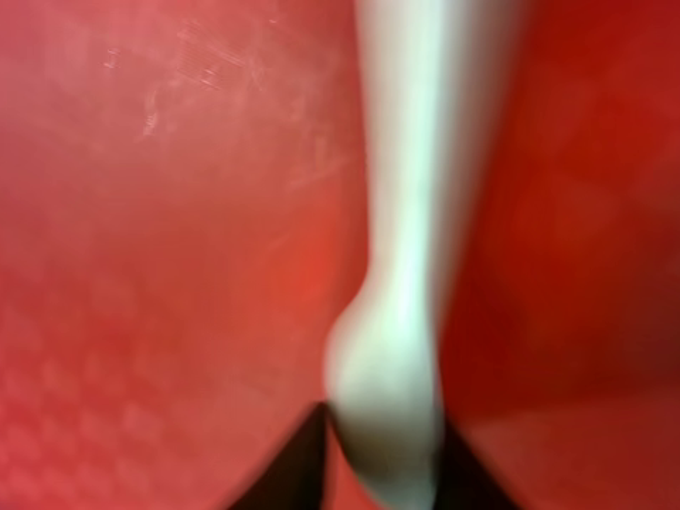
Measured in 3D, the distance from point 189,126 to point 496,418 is 3 inches.
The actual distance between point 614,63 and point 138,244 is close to 4 inches.
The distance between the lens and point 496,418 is 4 inches.
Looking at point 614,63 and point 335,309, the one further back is point 335,309.
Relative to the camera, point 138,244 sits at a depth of 4 inches.
